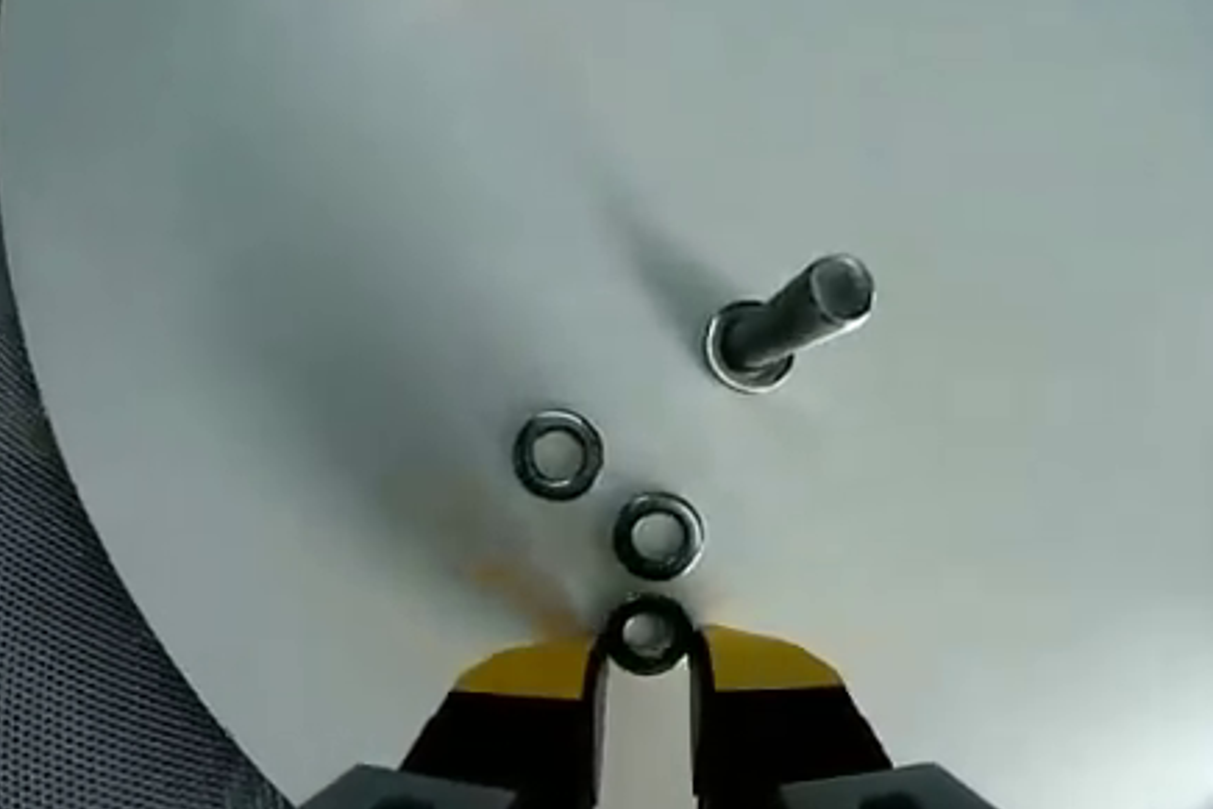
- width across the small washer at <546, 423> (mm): 19
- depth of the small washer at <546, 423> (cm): 12.5
